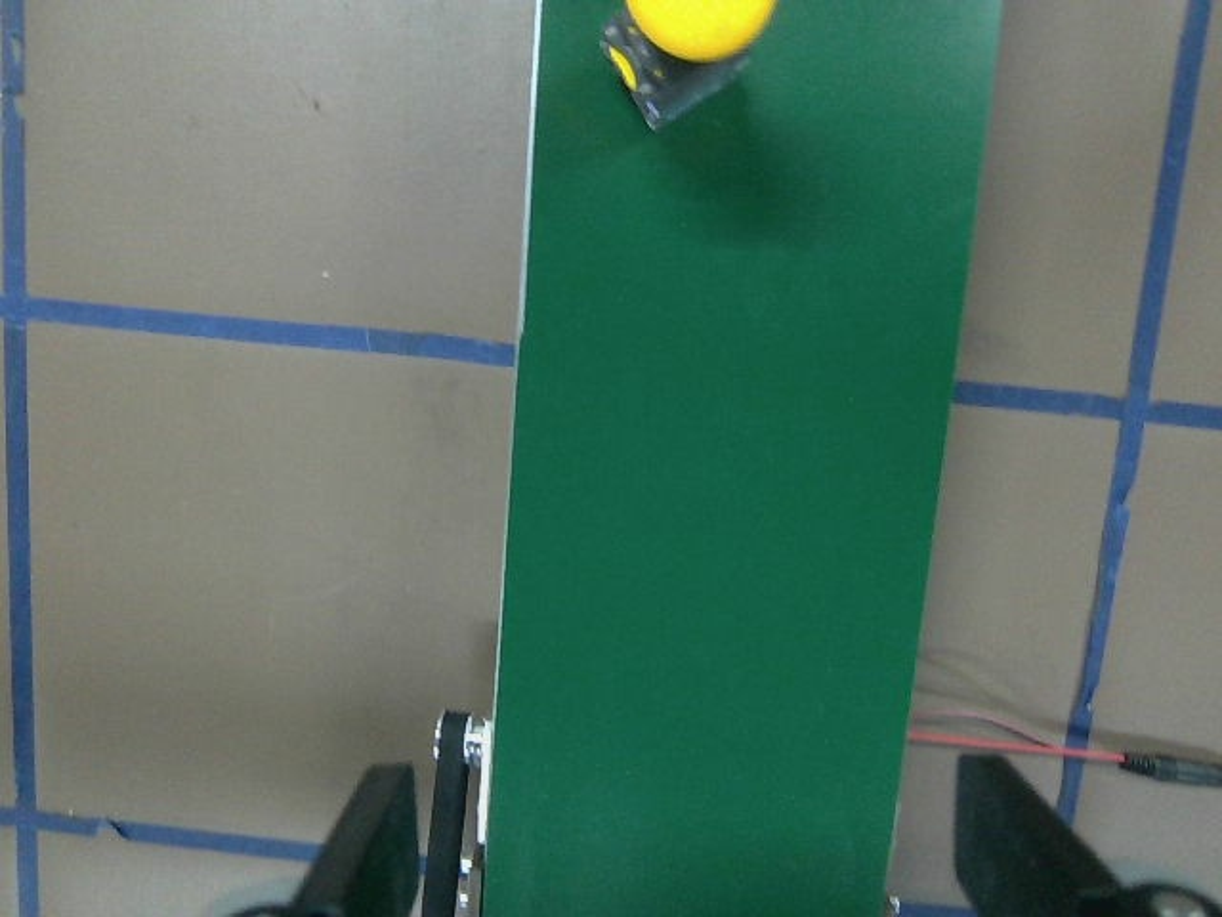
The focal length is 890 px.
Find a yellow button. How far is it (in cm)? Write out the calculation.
Position in the image: (697, 29)
Opposite edges: (642, 31), (760, 31)
Size in pixels = 760 - 642 = 118 px
Physical size ≈ 2.6 cm
Distance from the camera = focal length · physical size / size in pixels = 890 · 2.6 / 118 = 19.6 cm
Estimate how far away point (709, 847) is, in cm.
33.0
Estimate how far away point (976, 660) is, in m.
0.39
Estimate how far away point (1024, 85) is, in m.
0.35
